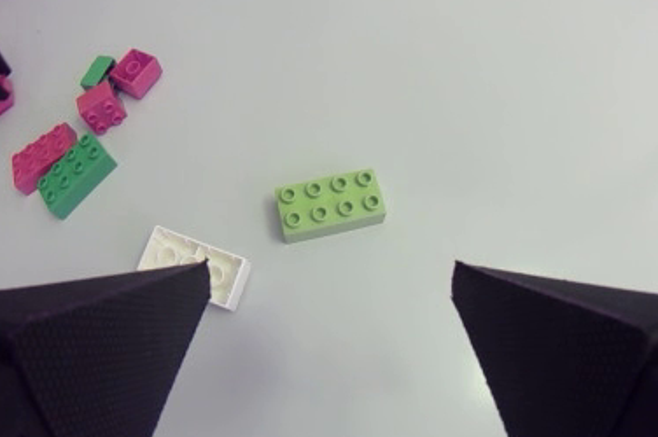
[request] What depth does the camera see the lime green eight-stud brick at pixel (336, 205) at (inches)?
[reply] 9.3 in
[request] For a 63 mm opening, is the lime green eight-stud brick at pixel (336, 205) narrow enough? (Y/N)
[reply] Y
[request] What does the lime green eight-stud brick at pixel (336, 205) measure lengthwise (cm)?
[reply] 6.1 cm
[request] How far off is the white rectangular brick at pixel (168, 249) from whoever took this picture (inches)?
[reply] 8.7 in
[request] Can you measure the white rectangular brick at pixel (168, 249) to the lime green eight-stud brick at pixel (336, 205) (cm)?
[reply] 10.6 cm
